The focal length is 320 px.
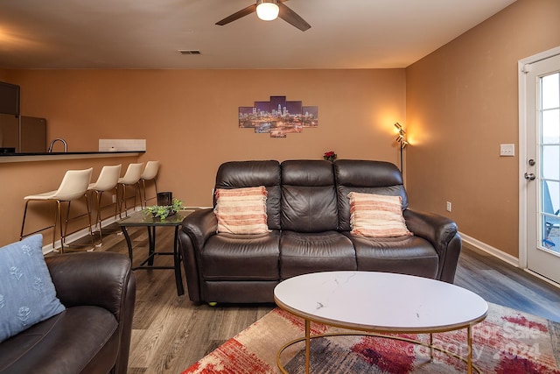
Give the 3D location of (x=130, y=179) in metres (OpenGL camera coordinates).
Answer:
(-2.25, 0.12, -4.87)

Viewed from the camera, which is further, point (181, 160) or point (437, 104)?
point (181, 160)

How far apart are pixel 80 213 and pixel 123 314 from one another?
140 inches

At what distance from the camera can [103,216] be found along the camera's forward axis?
194 inches

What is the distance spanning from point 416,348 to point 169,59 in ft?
17.1

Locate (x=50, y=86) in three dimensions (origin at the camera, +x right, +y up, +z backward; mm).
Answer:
(-4104, 1798, -5777)

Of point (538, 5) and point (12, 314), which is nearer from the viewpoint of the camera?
point (12, 314)

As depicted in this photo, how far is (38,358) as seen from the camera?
1016 mm

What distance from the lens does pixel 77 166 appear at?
4.24 metres

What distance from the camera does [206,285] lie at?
229cm

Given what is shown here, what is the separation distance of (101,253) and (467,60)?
440 centimetres

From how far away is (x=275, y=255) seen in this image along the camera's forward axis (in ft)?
7.45

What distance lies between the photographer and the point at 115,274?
4.62 feet

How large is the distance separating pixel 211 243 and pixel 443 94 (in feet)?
13.1

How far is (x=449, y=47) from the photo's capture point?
4410mm

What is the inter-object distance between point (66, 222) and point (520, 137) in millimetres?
4919

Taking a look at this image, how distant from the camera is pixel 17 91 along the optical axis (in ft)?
18.2

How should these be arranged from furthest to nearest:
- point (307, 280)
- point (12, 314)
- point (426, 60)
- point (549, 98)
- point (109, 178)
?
1. point (426, 60)
2. point (109, 178)
3. point (549, 98)
4. point (307, 280)
5. point (12, 314)

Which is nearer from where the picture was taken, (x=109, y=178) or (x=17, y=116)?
(x=109, y=178)

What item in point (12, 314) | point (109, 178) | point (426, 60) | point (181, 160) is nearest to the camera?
point (12, 314)

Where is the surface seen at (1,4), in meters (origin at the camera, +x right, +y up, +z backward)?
(-2.83, 1.85, -3.28)

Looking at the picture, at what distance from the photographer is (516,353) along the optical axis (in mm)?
1757

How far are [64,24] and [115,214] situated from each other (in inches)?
110
